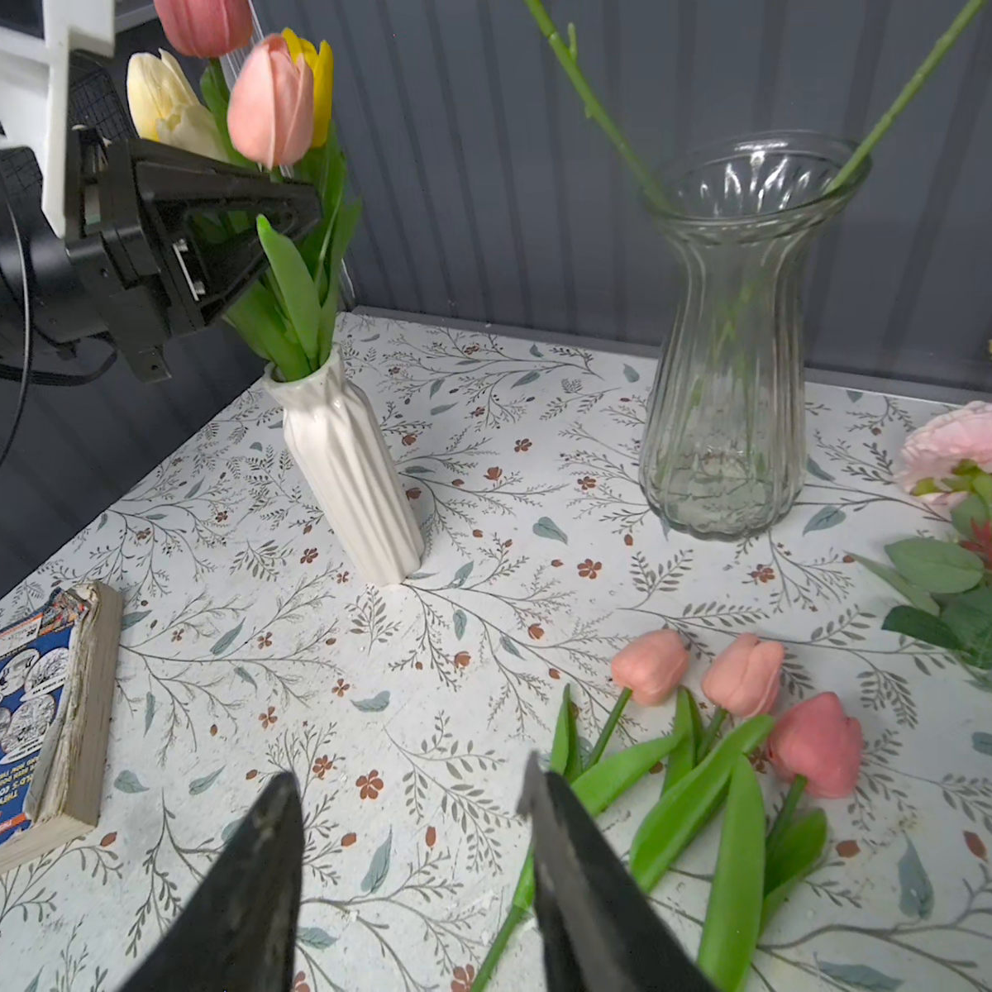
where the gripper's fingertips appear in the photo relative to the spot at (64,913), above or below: above
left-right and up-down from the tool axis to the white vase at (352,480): left 49 mm, then down 73 mm
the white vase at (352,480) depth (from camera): 368 mm
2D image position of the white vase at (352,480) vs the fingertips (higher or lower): higher
